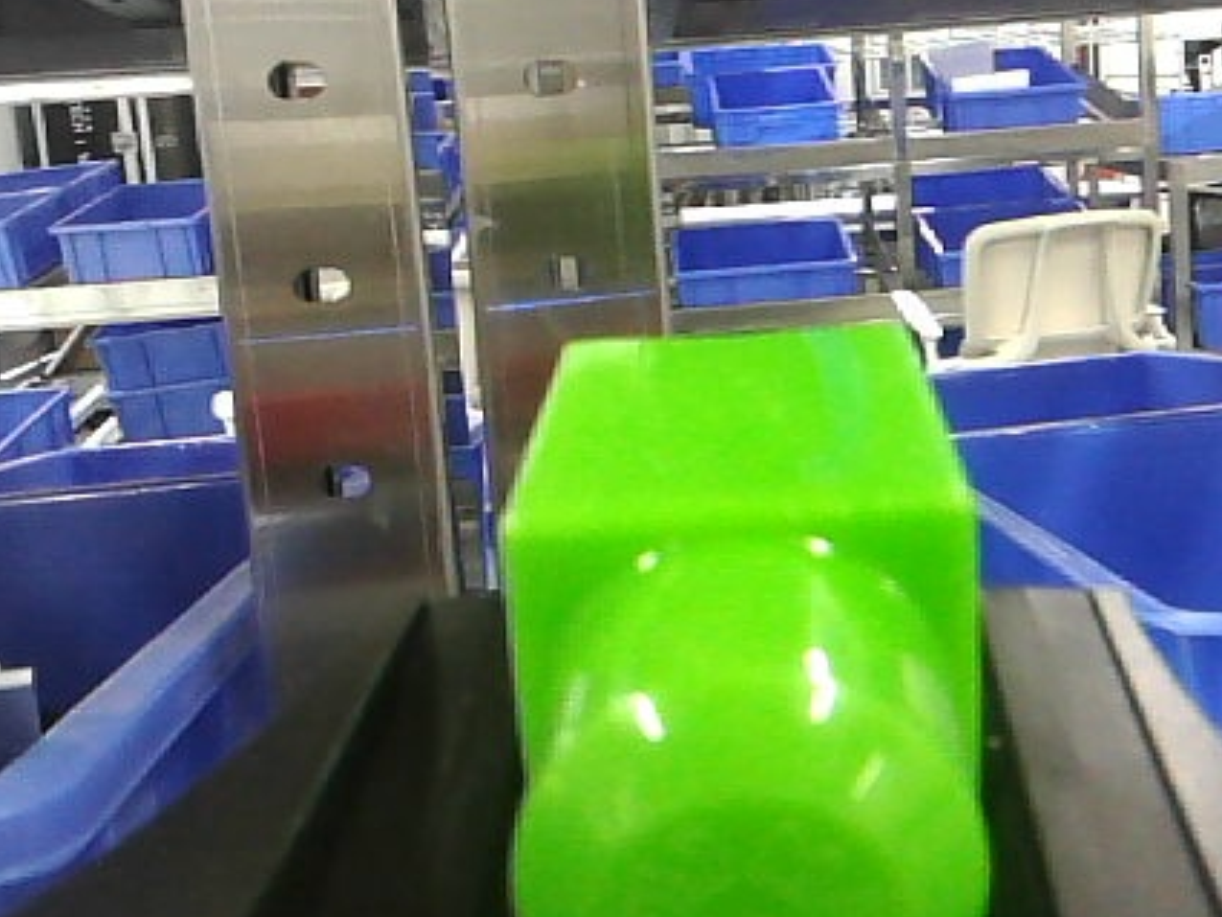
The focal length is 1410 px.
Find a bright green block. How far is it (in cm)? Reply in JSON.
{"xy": [743, 518], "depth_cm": 8.7}
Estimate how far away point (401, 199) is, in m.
0.316
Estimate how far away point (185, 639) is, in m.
0.334
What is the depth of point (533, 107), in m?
0.345
